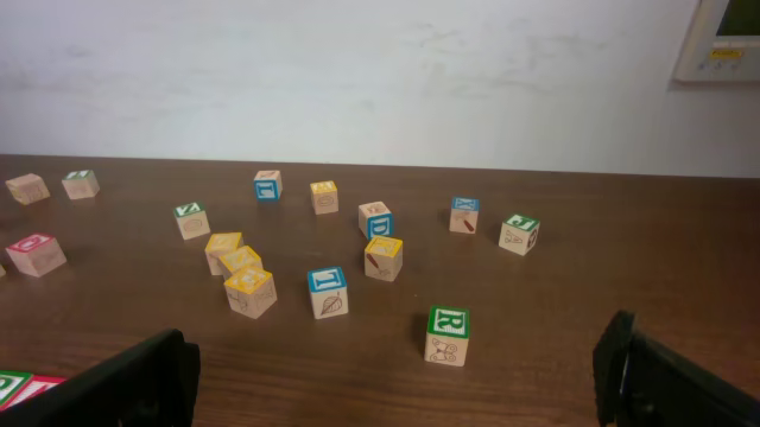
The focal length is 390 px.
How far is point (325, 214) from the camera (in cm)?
49.5
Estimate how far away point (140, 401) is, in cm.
7.3
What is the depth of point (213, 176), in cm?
60.4
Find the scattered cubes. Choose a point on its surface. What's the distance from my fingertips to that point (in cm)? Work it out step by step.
Where the fingertips would meet: at (375, 353), depth ≈ 9.5 cm
Scattered cubes: at (448, 336), depth ≈ 27.8 cm
Forward = object depth - fingertip depth = 27.8 - 9.5 = 18.3 cm
Right of the fingertips ≈ 5.2 cm
Down from the fingertips ≈ 5.5 cm
Straight-line distance = √(forward² + right² + down²) = √(18.3² + 5.2² + 5.5²) = 19.8 cm
